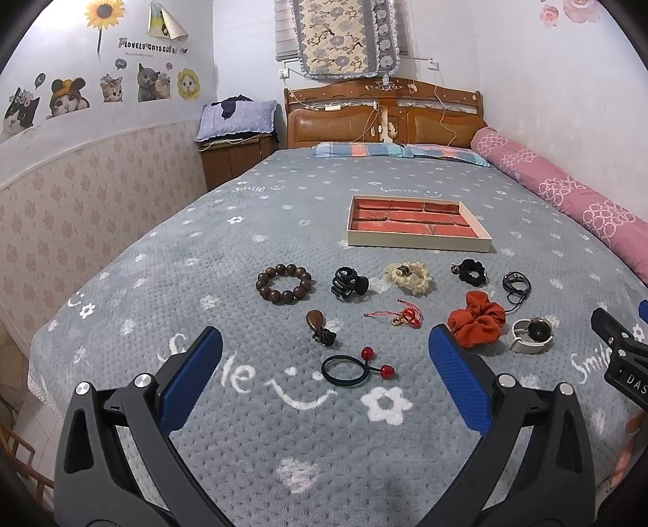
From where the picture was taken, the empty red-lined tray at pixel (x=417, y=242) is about 48.7 cm away.
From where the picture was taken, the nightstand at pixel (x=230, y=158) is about 183.7 cm away.
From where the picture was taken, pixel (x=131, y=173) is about 114.1 cm away.
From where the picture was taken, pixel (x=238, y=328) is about 32.3 cm away.
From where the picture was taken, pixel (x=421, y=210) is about 66.8 cm away.
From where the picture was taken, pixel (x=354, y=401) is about 22.6 cm away.
